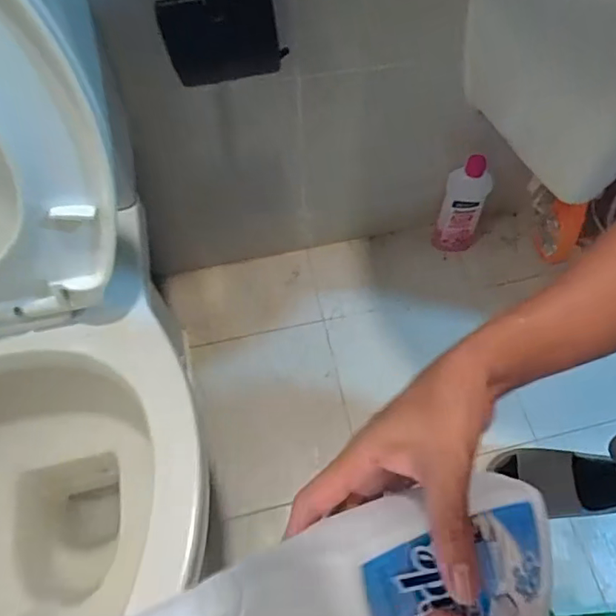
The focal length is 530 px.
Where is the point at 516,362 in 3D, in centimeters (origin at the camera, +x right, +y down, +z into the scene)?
(11.7, 3.0, 29.4)

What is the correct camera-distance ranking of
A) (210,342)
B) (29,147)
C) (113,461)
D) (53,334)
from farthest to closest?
1. (210,342)
2. (113,461)
3. (53,334)
4. (29,147)

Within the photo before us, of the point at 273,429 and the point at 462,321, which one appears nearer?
the point at 273,429

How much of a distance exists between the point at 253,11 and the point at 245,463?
0.64 m

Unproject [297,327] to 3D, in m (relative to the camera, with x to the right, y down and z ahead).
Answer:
(-0.017, 0.034, 0.993)

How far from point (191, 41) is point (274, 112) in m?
0.17

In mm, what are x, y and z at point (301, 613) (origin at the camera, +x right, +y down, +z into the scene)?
(-2, 138, 251)

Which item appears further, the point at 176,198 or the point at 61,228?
the point at 176,198

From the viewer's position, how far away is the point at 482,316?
99.9 centimetres

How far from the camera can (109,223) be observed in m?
0.49

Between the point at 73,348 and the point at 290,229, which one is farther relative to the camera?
the point at 290,229

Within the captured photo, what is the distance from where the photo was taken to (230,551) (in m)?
0.82

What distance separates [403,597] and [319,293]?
0.78 m

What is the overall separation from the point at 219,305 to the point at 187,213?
0.578 feet

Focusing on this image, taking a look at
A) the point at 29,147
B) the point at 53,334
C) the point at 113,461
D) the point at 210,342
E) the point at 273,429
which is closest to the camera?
the point at 29,147

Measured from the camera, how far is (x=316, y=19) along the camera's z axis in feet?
1.95

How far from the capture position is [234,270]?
1040mm

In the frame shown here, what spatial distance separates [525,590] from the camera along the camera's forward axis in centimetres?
29.2

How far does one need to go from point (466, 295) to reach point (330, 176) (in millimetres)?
355

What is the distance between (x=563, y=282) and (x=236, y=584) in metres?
0.24

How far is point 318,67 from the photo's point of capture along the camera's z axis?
0.67m

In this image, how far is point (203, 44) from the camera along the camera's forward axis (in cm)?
59.7

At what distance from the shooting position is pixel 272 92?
0.70 m
